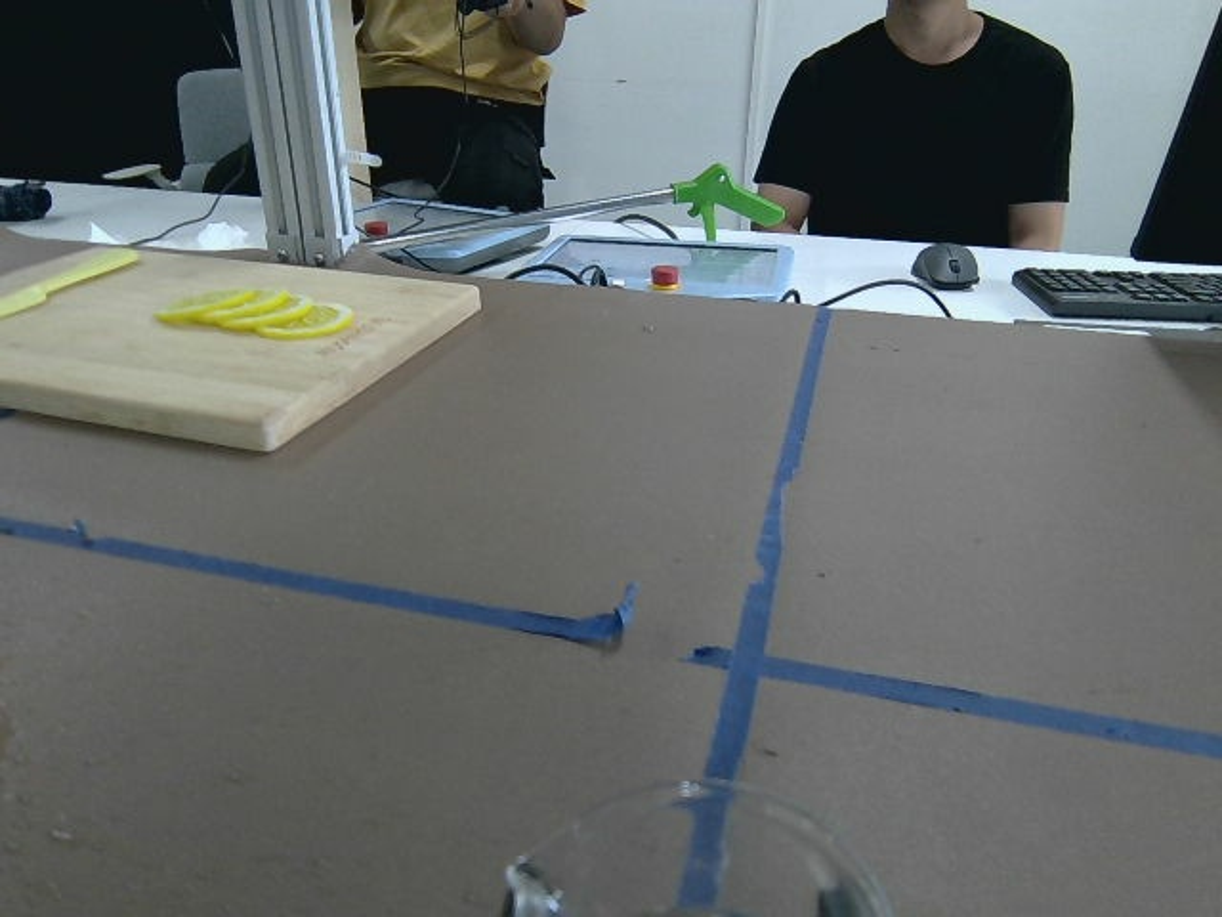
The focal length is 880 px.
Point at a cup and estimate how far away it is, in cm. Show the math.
Location: (690, 849)
Edges: (533, 848), (846, 848)
Size in pixels = 846 − 533 = 313 px
Physical size ≈ 8.0 cm
Depth = focal length × physical size ÷ size in pixels = 880 × 8.0 ÷ 313 = 22.5 cm
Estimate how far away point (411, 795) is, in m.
0.24
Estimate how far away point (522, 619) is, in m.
0.31
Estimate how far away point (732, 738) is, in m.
0.26
